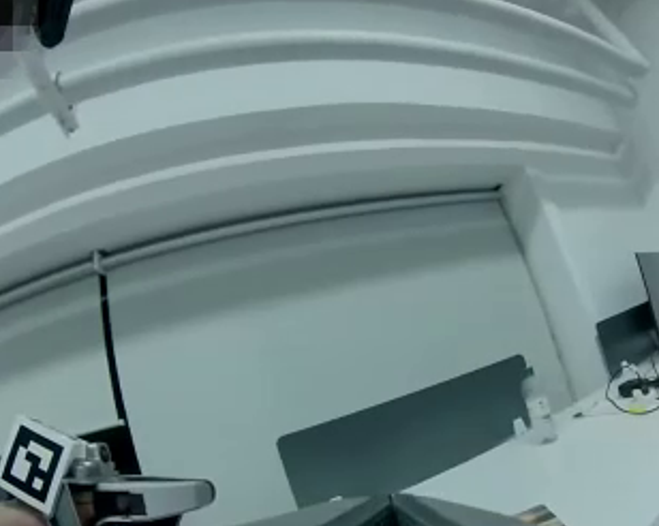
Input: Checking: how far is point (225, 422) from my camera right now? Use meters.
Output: 0.987 meters or so.
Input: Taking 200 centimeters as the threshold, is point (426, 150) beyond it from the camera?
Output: No
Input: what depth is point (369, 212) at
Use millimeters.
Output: Its depth is about 1380 millimeters.
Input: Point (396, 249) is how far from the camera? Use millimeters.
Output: About 1323 millimeters.
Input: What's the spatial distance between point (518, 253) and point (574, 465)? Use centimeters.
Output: Around 111.1 centimeters.
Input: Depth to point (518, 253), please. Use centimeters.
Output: 140.3 centimeters.
